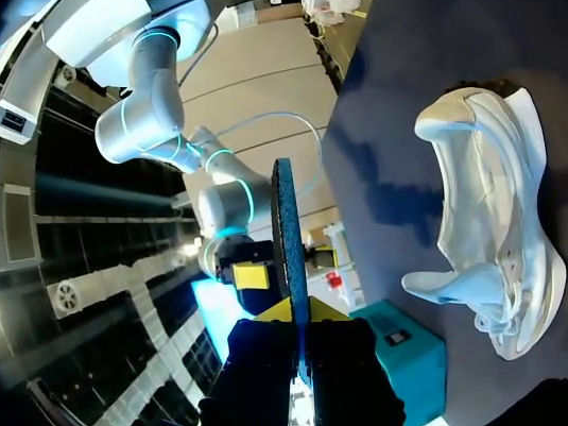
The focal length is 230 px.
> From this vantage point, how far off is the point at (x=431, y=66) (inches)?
7.7 in.
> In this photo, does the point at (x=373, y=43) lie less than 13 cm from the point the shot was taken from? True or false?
False.
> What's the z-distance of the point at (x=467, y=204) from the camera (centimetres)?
It's roughly 16.0 cm from the lens.
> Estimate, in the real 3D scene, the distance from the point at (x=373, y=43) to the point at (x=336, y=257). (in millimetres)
Straight line: 371 mm.
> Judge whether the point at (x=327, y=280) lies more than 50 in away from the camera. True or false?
True.
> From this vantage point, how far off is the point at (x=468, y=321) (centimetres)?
24.5 cm.
